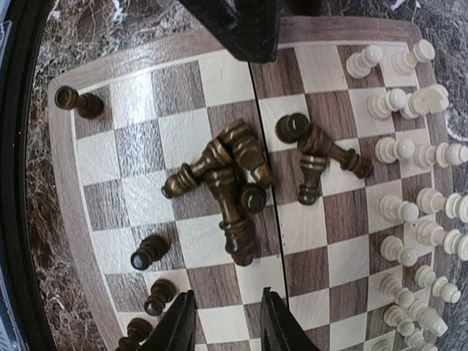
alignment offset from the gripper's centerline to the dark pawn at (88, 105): left 8.4 centimetres / up 6.9 centimetres
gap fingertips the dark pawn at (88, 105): 13.2 centimetres
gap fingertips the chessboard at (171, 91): 11.7 centimetres
